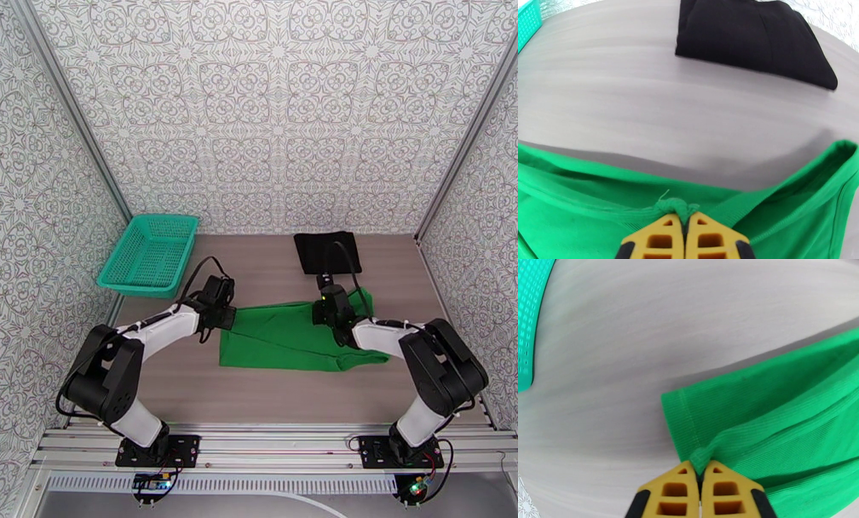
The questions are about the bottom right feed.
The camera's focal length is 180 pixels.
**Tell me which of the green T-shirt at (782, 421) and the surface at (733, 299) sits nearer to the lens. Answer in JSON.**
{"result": "green T-shirt at (782, 421)"}

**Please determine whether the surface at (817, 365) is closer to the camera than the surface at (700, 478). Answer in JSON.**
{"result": false}

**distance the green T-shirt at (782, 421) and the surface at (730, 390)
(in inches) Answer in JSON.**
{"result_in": 1.7}

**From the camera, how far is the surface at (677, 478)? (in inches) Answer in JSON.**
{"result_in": 2.8}

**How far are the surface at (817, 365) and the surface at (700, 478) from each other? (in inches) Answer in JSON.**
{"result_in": 5.0}

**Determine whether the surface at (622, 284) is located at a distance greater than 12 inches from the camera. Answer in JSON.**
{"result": false}

